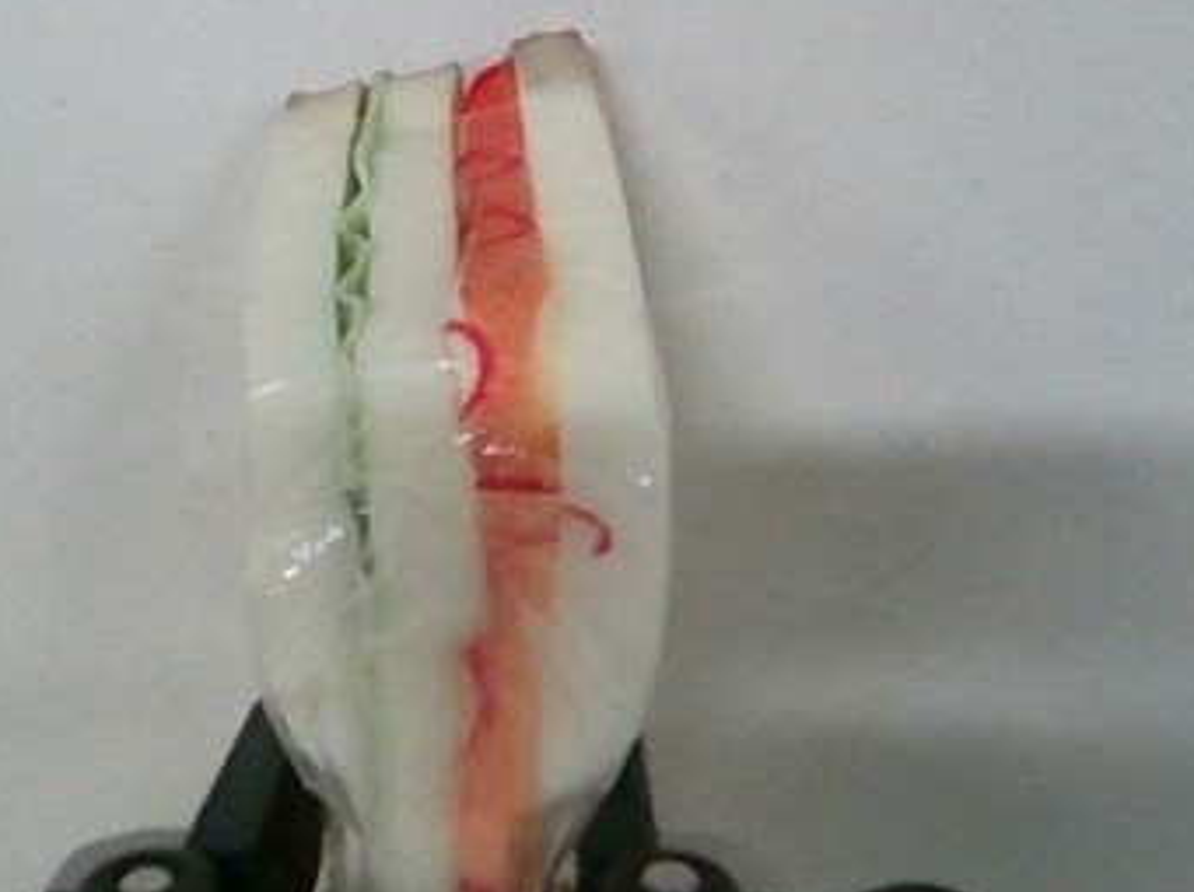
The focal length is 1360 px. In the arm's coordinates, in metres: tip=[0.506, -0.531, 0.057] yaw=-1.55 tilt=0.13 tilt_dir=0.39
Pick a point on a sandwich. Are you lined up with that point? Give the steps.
Sandwich: pixel (460, 425)
Spot straight below the gripper: (451, 770)
Offset right in the picture ≈ 0.004 m
Offset up in the picture ≈ 0.044 m
Picture right, in the arm's axes = (cos(yaw), sin(yaw)) = (cos(-1.55), sin(-1.55)) = (0.021, -1.000)
Picture up, in the arm's axes = (-sin(yaw), cos(yaw)) = (1.000, 0.021)
Move = offset right * picture right + offset up * picture up = 0.004 * (0.021, -1.000) + 0.044 * (1.000, 0.021) = (0.044, -0.003) m
Goal = tip + move = (0.506, -0.531) + (0.044, -0.003) = (0.550, -0.534) m
Length of the move = sqrt(0.044^2 + (-0.003)^2) = 0.044 m
Lined up (within 0.02 m)? 0.044 >= 0.02, so no
